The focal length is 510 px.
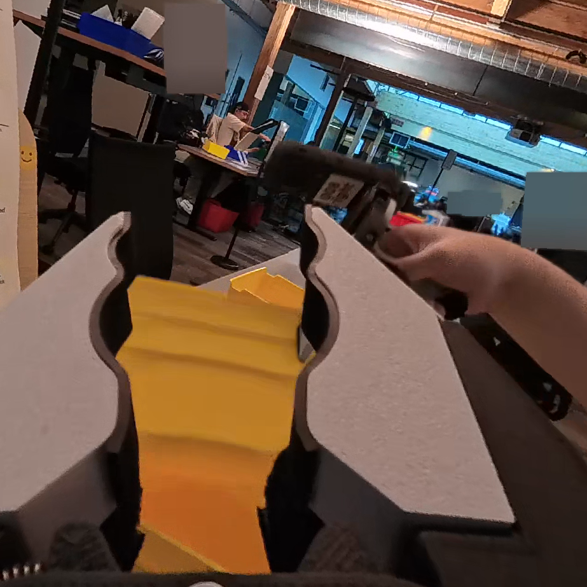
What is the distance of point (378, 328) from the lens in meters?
0.10

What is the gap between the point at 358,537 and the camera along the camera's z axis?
71mm

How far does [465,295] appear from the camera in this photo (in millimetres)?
418

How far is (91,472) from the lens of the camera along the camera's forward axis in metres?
0.07

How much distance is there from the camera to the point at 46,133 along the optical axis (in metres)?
2.41

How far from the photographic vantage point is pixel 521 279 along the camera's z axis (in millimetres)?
419

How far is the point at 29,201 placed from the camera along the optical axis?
18.12 inches
